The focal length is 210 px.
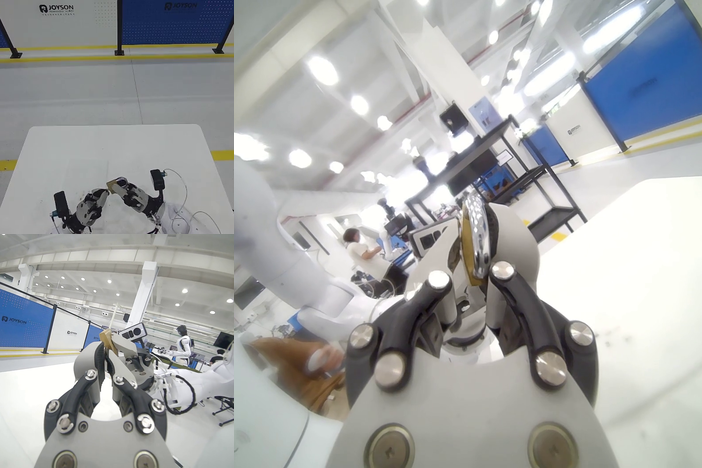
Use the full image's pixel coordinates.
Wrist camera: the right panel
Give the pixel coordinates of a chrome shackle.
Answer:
(477,239)

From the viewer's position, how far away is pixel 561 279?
0.468 metres

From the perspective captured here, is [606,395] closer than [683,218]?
Yes

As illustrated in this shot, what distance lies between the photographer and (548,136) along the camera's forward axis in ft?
12.429

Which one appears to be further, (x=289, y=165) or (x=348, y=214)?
(x=348, y=214)

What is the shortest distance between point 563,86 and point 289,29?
4.906 metres

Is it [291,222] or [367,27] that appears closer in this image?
[367,27]

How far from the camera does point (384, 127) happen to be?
5.048m

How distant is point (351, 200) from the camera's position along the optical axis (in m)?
5.958

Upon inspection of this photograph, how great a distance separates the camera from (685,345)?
212 millimetres

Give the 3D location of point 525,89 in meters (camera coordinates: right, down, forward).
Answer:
(1.396, -3.501, 4.831)

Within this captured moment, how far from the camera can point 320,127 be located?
402.4 cm

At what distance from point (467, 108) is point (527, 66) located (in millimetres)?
2746

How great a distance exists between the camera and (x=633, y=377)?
0.750 ft

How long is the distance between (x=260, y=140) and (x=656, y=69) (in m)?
5.431

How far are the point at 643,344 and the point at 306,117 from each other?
5.042 meters

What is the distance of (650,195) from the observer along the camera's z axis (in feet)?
1.561

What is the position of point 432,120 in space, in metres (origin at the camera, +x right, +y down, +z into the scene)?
(-0.890, -2.836, 5.188)
